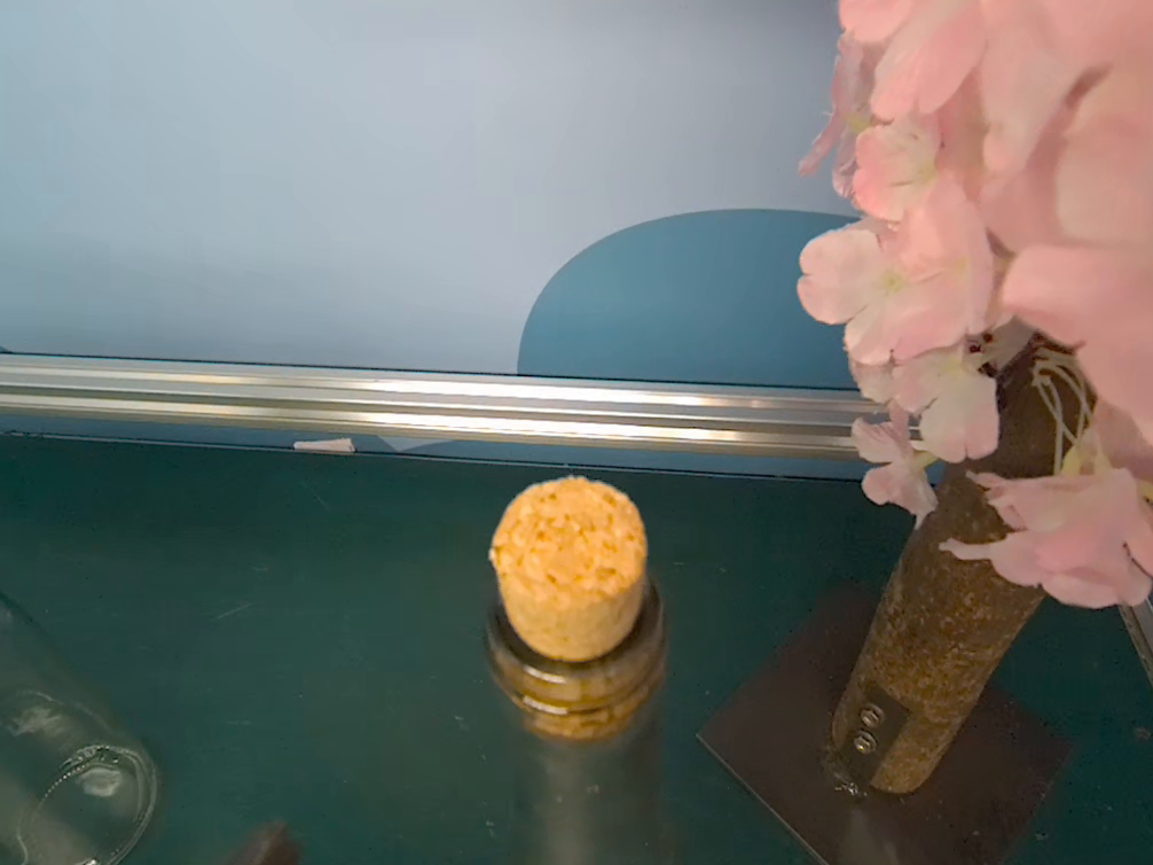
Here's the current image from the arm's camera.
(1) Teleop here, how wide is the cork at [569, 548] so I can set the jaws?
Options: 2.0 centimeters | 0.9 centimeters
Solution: 2.0 centimeters
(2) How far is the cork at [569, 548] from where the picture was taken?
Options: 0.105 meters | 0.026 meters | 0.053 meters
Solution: 0.105 meters
